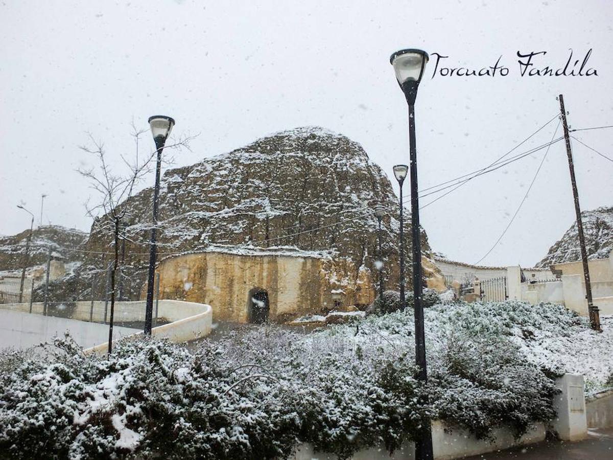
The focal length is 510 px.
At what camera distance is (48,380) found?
5203mm

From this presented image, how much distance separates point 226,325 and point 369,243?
1910 centimetres

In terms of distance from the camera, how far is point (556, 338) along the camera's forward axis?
49.6 ft

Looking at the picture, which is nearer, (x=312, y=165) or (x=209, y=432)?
(x=209, y=432)

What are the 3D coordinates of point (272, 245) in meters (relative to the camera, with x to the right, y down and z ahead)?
(-2.86, 1.31, 42.78)

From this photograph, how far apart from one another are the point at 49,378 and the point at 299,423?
2.73 m

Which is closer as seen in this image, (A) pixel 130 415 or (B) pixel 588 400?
(A) pixel 130 415

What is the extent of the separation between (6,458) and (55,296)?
29578 millimetres

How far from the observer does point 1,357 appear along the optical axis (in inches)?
301

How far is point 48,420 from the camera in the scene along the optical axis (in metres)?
4.73

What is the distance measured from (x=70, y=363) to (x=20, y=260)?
6130cm

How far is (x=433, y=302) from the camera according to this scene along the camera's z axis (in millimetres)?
21969

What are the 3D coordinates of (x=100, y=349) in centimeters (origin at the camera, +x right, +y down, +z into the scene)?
(-562, 327, 1390)

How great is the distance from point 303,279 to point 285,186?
15.6 m

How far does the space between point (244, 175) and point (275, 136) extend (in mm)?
6935

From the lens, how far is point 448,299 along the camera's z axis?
80.5 ft

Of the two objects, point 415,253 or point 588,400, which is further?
point 588,400

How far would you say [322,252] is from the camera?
1522 inches

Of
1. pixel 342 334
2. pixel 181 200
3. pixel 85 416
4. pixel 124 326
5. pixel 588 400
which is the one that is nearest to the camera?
pixel 85 416

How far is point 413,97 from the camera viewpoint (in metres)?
7.54

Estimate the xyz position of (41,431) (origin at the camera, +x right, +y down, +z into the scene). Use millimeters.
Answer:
(-2433, 1846, 4672)

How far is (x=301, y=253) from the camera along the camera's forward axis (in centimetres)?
3600

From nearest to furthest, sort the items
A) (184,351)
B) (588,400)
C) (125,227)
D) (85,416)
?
(85,416) < (184,351) < (588,400) < (125,227)
